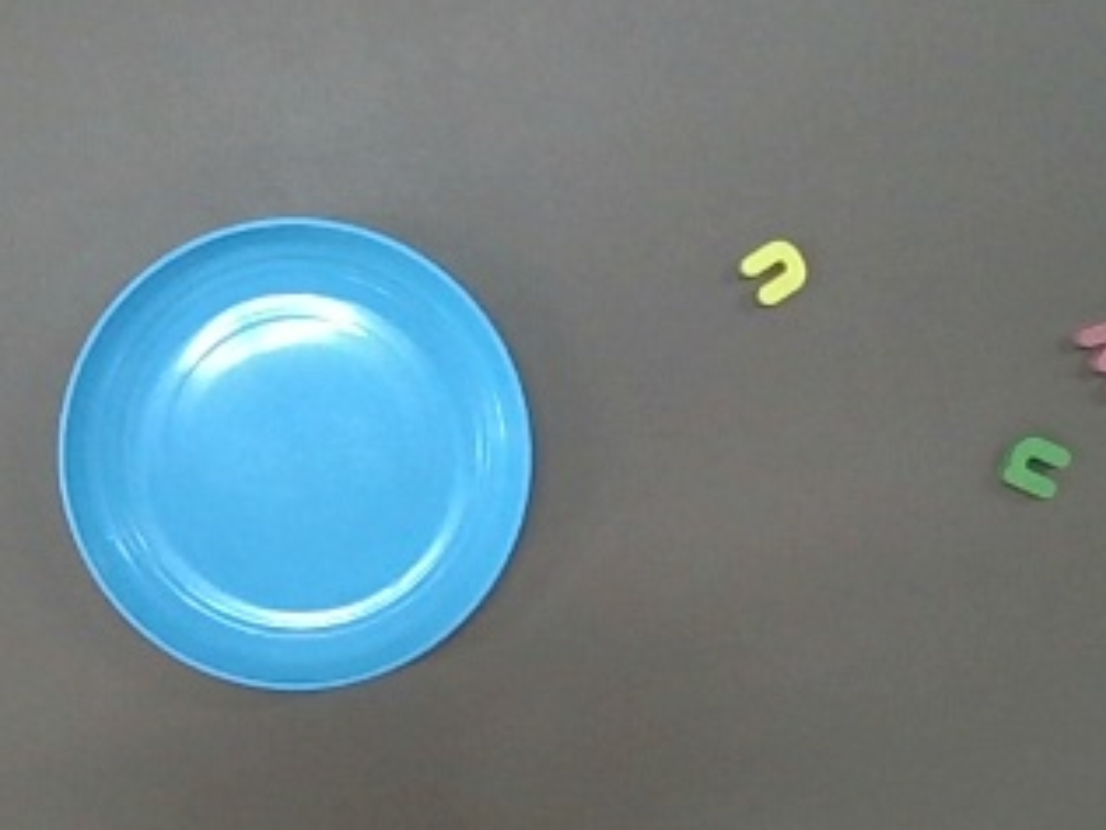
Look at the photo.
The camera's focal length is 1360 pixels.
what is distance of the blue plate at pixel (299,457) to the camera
Looks like 58.4 cm.
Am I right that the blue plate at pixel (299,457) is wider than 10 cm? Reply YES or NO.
YES
